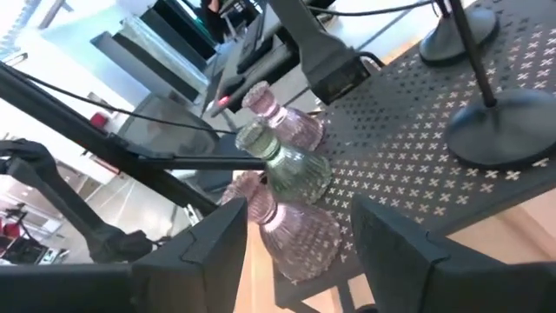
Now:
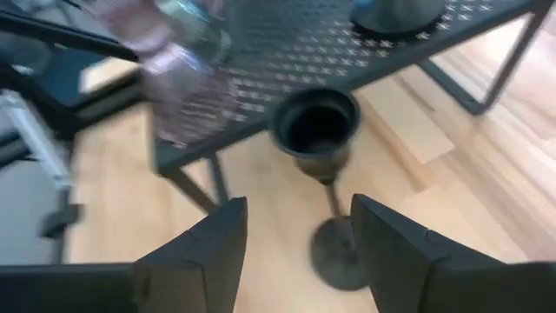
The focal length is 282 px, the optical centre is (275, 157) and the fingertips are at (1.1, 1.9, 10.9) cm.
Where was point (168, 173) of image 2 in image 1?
[290, 306]
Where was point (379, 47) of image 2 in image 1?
[482, 177]
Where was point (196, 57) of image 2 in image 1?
[296, 209]
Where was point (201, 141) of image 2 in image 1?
[314, 278]
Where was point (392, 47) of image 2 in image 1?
[496, 177]
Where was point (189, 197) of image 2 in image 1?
out of view
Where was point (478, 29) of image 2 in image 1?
out of view
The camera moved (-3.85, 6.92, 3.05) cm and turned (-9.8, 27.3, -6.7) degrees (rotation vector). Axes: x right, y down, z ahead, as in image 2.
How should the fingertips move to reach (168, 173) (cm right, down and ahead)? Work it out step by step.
Same point in image 1: (290, 306)
Lens distortion: small
With the camera's turn undone = (290, 306) rotated by (9.8, -27.3, 6.7) degrees = (136, 253)
Disparity in y = 253 − 173 = 80 px
Pixels from centre = 253 − 157 = 96 px
Depth = (focal length × move down − pixels from centre × move ahead) / disparity = (282 × 6.92 − 96 × 3.05) / 80 = (1951.44 − 292.8) / 80 = 1658.64 / 80 = 20.7 cm
Right of the camera = (x − centre x) × depth / focal length = (168 − 275) × 20.7 / 282 = -7.9 cm
Down from the camera = (y − centre y) × depth / focal length = (173 − 157) × 20.7 / 282 = 1.2 cm
From the fingertips = (right, down, depth) − fingertips = (-7.9, 1.2, 20.7) − (1.1, 1.9, 10.9) = (-9.0, -0.7, 9.8) cm
Would the fingertips close on that exact spot? no
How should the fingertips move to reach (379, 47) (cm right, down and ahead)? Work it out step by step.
Same point in image 1: (482, 177)
Lens distortion: small
With the camera's turn undone = (482, 177) rotated by (9.8, -27.3, 6.7) degrees = (319, 141)
Disparity in y = 141 − 47 = 94 px
Pixels from centre = 141 − 157 = -16 px
Depth = (focal length × move down − pixels from centre × move ahead) / disparity = (282 × 6.92 − (-16) × 3.05) / 94 = (1951.44 − (-48.8)) / 94 = 2000.24 / 94 = 21.3 cm
Right of the camera = (x − centre x) × depth / focal length = (379 − 275) × 21.3 / 282 = 7.9 cm
Down from the camera = (y − centre y) × depth / focal length = (47 − 157) × 21.3 / 282 = -8.3 cm
From the fingertips = (right, down, depth) − fingertips = (7.9, -8.3, 21.3) − (1.1, 1.9, 10.9) = (6.8, -10.2, 10.4) cm
Would the fingertips close on that exact spot? no
